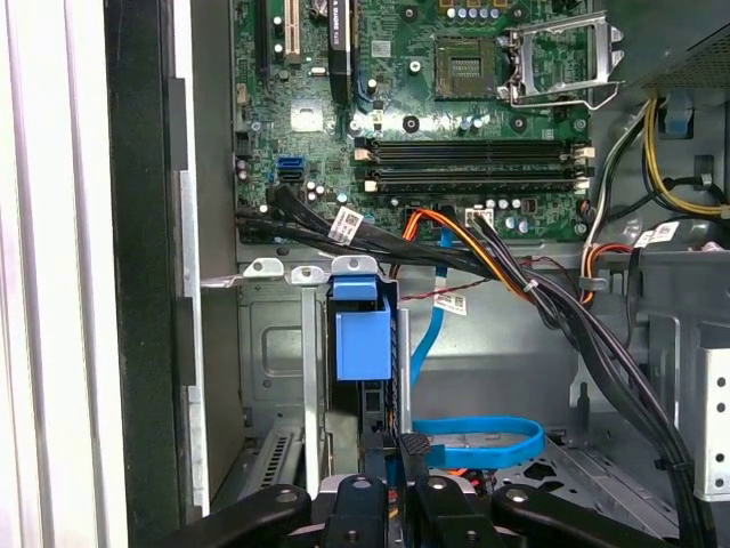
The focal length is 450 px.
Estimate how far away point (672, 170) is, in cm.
32.9
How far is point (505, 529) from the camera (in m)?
0.100
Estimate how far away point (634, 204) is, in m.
0.324
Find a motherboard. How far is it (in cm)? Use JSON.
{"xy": [373, 109], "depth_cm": 31.0}
